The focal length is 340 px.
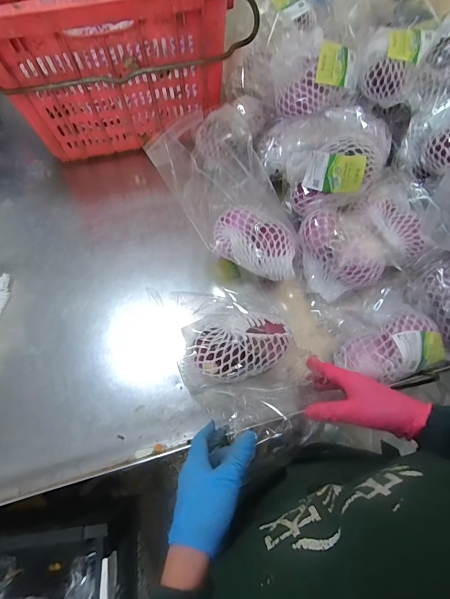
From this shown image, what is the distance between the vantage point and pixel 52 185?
2.272 feet

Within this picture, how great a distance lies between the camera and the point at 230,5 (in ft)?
1.759

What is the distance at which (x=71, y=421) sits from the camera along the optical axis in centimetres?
52.1

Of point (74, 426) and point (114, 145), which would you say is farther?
point (114, 145)

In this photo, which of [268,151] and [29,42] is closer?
[29,42]

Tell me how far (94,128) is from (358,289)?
577 millimetres

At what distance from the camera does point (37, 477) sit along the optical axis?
1.626ft

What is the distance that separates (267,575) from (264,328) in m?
0.297

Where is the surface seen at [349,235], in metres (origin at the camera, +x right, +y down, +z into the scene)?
(0.202, -0.103, 0.547)

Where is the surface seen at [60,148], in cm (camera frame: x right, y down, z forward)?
(-32.7, -30.1, 67.0)

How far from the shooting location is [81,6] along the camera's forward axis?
43.4 centimetres

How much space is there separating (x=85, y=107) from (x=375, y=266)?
574mm

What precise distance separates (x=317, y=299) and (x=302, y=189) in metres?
0.197

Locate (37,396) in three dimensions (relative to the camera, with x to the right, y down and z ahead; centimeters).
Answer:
(-29.7, 15.3, 53.4)

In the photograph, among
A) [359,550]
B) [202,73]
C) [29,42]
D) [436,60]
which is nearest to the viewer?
[359,550]

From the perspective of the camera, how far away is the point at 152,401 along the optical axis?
1.739ft

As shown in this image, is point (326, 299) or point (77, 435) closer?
point (77, 435)

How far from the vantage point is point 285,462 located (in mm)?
452

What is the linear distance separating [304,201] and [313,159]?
7.0 centimetres

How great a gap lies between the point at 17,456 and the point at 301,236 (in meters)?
0.567

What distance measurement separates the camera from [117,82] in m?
0.564

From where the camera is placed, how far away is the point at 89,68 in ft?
1.753

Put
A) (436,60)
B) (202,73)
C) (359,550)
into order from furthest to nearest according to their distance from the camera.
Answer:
(436,60) → (202,73) → (359,550)
